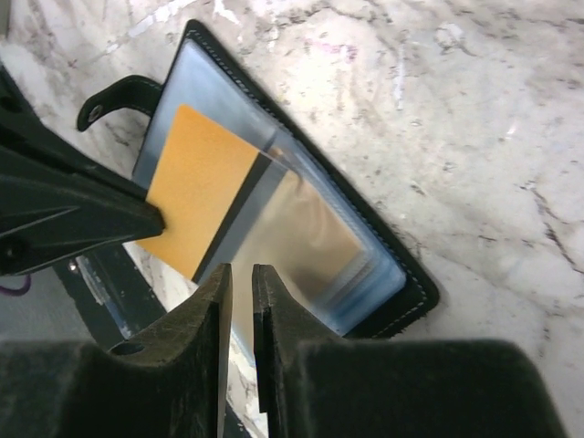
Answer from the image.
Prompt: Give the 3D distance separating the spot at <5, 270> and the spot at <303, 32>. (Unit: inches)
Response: My estimate is 6.5 inches.

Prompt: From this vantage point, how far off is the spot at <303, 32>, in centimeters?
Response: Depth: 14.7 centimeters.

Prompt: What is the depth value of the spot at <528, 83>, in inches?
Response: Its depth is about 4.3 inches.

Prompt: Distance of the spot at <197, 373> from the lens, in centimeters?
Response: Depth: 6.4 centimeters.

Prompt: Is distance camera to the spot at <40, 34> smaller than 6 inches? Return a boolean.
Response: false

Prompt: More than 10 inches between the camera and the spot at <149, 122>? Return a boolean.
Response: false

